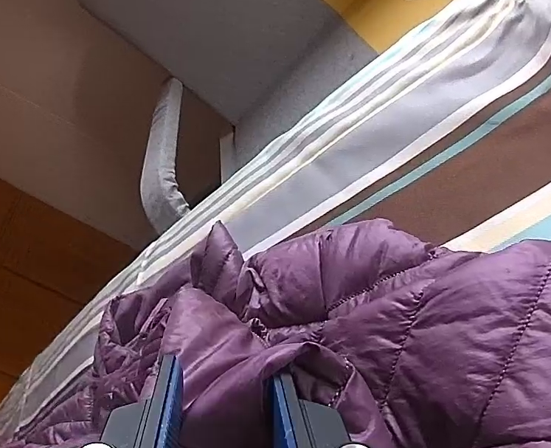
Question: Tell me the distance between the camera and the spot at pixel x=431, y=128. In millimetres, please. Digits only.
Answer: 267

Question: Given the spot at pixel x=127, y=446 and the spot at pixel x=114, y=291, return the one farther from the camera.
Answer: spot at pixel x=114, y=291

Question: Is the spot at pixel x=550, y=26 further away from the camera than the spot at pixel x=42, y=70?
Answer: No

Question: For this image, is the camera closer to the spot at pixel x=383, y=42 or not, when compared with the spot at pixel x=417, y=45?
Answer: No

